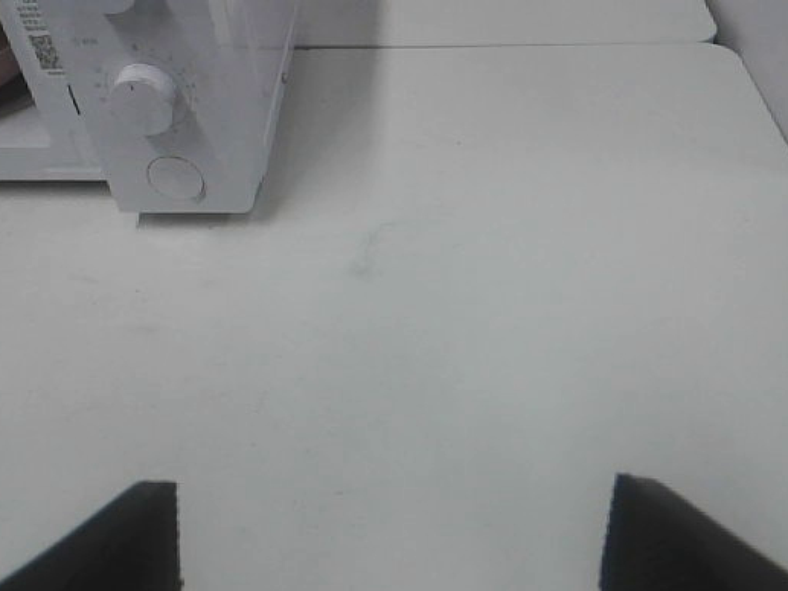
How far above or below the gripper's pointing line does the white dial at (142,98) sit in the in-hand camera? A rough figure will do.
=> 43 mm up
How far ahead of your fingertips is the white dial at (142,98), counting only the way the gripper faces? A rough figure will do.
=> Roughly 359 mm
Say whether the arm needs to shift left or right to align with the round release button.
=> Left
